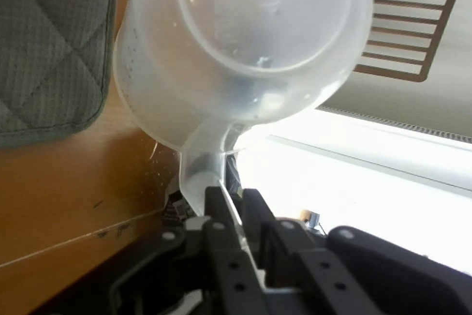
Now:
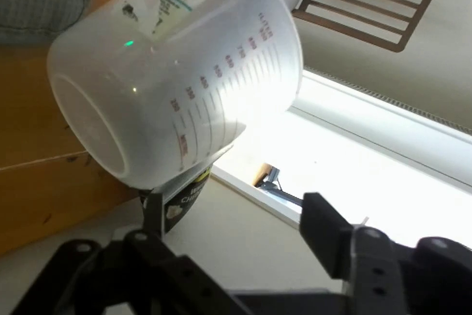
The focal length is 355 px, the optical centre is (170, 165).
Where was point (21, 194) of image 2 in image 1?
[59, 273]
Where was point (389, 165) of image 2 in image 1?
[436, 197]
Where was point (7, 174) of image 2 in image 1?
[45, 256]
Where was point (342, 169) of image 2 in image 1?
[385, 207]
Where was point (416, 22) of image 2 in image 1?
[434, 51]
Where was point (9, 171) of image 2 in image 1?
[47, 253]
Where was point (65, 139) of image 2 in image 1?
[96, 215]
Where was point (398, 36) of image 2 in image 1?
[419, 66]
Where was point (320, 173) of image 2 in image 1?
[363, 214]
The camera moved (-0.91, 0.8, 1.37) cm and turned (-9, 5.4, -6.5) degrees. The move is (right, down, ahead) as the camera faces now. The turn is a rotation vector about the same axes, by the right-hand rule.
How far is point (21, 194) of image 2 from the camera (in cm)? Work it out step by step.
Same point in image 1: (59, 273)
Lens distortion: small
Without the rotation = (59, 273) rotated by (9, -5.4, 6.5) degrees = (17, 202)
Shift in y = 202 - 194 = 8 px, too small to triangulate
Depth ≈ 27.6 cm
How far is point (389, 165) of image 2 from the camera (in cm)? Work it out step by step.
Same point in image 1: (436, 197)
Lens distortion: small
Without the rotation = (436, 197) rotated by (9, -5.4, 6.5) degrees = (384, 167)
Shift in x = 384 - 389 = -5 px, too small to triangulate
Depth ≈ 121.4 cm
